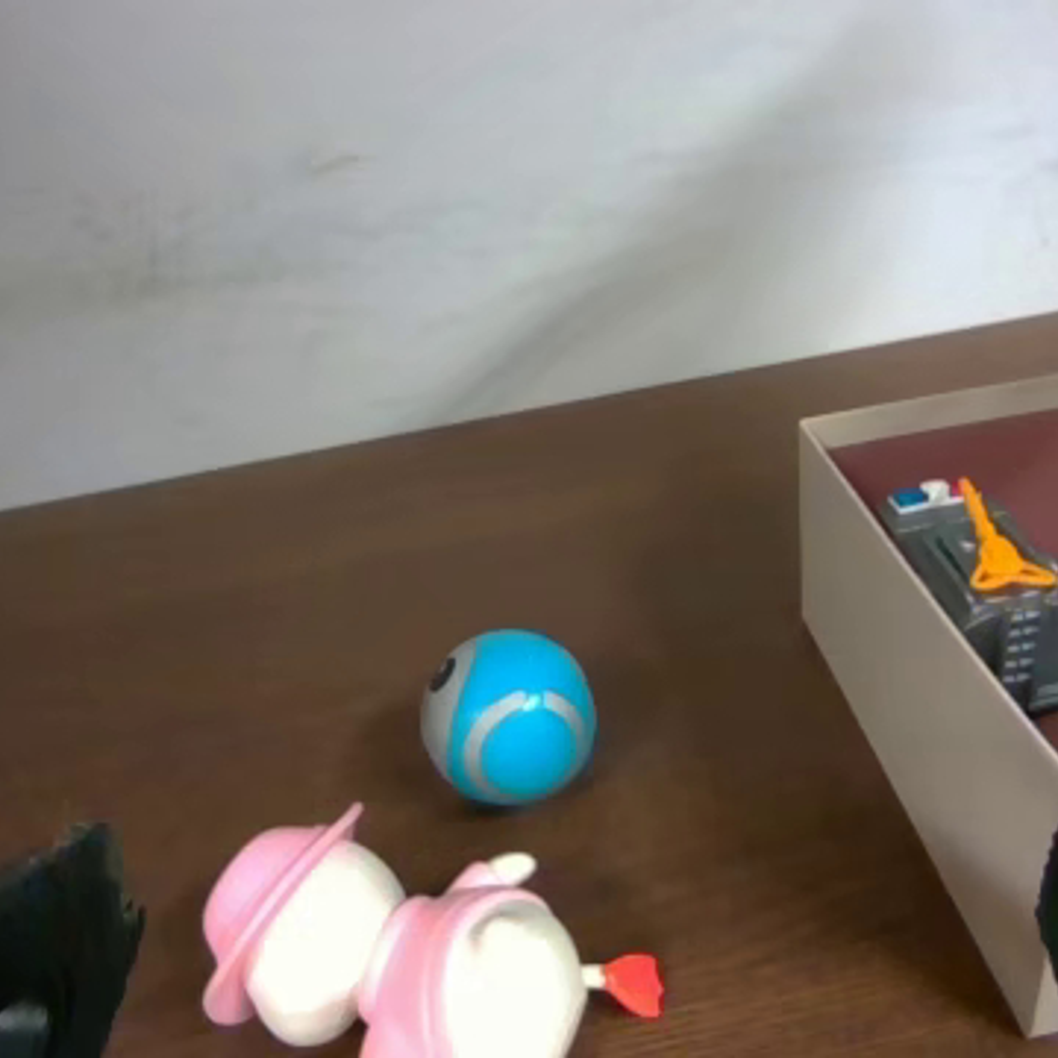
I'd like to know the width of the blue ball at (506, 695). (in centimetres) Roughly is fine. Format: JSON
Answer: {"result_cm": 6}
What's the z-distance of the blue ball at (506, 695) from the camera? (in centimetres) Roughly is fine. Format: JSON
Answer: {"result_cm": 30}
